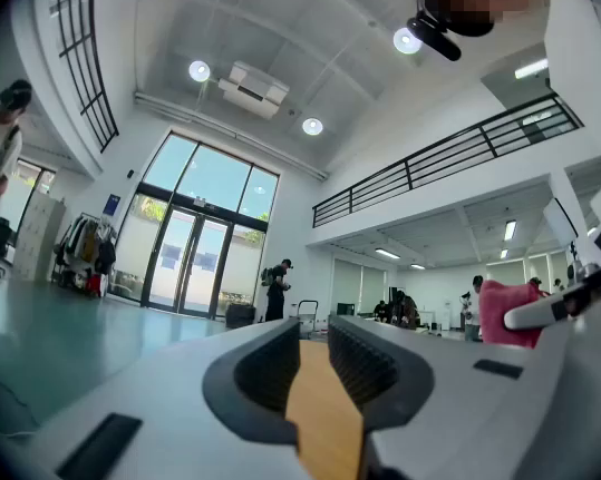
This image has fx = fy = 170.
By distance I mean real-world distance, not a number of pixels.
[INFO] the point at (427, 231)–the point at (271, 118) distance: 5.2 meters
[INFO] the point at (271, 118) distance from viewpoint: 4.3 meters
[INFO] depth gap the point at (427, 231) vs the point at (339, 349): 3.2 meters
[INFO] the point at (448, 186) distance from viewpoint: 2.0 meters
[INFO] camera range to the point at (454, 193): 1.9 meters
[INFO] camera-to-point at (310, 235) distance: 5.2 meters
